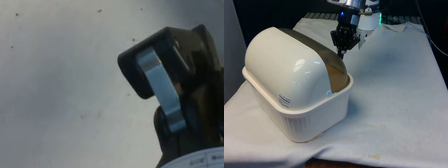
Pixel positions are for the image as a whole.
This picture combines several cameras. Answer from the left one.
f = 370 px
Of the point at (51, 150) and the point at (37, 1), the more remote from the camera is the point at (51, 150).
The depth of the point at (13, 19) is 35.2 centimetres.
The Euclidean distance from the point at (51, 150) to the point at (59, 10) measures 14.8 centimetres.
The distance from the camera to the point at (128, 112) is 40.9 centimetres.
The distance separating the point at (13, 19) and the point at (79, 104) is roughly 10.4 centimetres.
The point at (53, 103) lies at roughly 38.7 centimetres from the camera.
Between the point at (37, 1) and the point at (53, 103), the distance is 10.1 centimetres.
